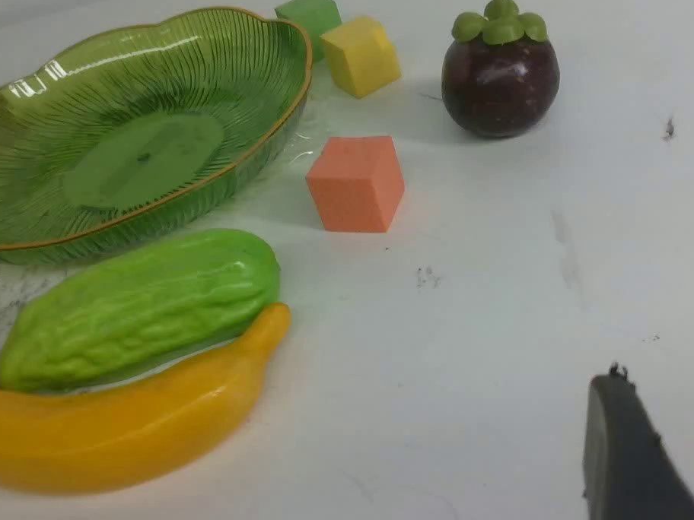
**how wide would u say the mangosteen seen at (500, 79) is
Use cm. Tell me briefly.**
For the mangosteen seen at (500, 79), the width is 6.6 cm.

